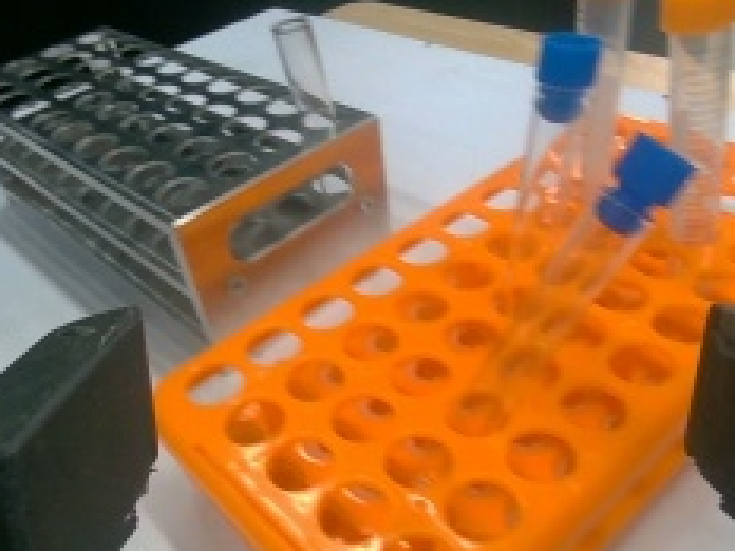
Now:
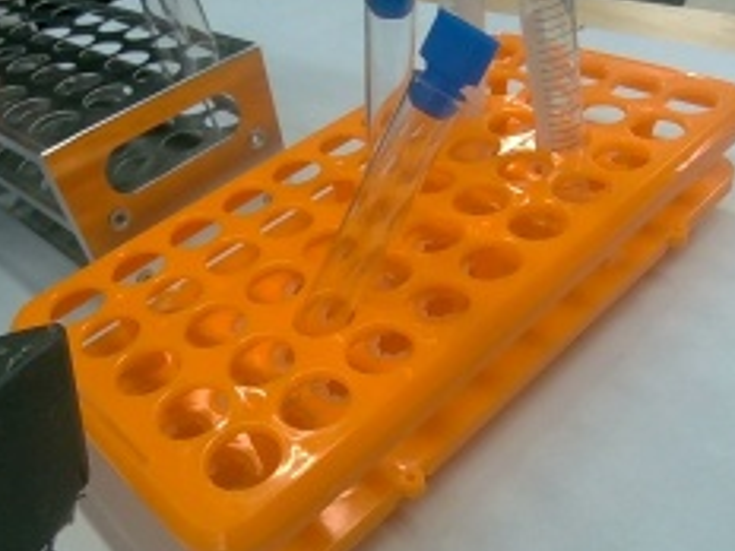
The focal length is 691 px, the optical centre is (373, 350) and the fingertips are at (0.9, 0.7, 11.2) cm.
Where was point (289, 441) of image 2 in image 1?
out of view
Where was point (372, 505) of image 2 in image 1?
out of view
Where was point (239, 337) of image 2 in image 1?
[390, 431]
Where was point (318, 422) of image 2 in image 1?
[483, 532]
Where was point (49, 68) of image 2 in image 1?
[165, 128]
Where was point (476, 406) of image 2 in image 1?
[627, 512]
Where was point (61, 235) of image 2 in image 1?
[164, 292]
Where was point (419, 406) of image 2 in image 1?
[584, 520]
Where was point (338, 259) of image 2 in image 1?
[496, 360]
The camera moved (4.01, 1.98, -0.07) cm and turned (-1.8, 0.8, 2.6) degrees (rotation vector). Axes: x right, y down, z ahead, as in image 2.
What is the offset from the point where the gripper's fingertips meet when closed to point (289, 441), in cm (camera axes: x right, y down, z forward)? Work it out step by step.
In image 1: out of view, so can't triangulate
Depth by eye: about 16.3 cm
Right of the camera = (x - centre x) * depth / focal length = (289 - 373) * 16.3 / 691 = -2.0 cm
Down from the camera = (y - centre y) * depth / focal length = (441 - 350) * 16.3 / 691 = 2.1 cm
From the fingertips = (right, down, depth) - fingertips = (-2.0, 2.1, 16.3) - (0.9, 0.7, 11.2) = (-2.9, 1.4, 5.1) cm
If I closed now, would that point be between the fingertips? no
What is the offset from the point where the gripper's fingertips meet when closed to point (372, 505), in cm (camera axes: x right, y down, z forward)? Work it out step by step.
In image 1: out of view, so can't triangulate
Depth by eye: about 18.0 cm
Right of the camera = (x - centre x) * depth / focal length = (372 - 373) * 18.0 / 691 = 0.0 cm
Down from the camera = (y - centre y) * depth / focal length = (505 - 350) * 18.0 / 691 = 4.0 cm
From the fingertips = (right, down, depth) - fingertips = (0.0, 4.0, 18.0) - (0.9, 0.7, 11.2) = (-0.9, 3.3, 6.8) cm
If I closed now, would that point be between the fingertips? no
